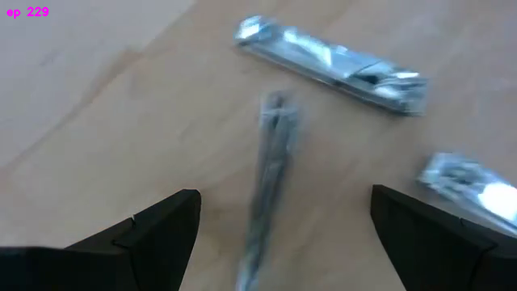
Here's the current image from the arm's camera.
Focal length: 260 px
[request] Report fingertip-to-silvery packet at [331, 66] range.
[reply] 5.5 cm away.
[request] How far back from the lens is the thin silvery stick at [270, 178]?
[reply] About 11.0 cm from the camera.
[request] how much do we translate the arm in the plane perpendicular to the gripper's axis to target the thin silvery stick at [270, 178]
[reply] Go 0.6 cm to the left and 0.6 cm up.
